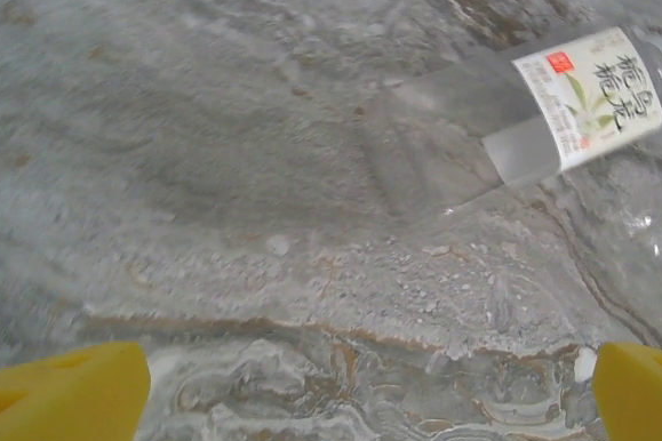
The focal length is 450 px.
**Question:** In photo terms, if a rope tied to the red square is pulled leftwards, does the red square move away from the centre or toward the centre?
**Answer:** toward the centre

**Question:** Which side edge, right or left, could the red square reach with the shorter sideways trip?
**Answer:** right

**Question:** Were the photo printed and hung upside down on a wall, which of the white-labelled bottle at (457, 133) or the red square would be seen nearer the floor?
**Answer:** the red square

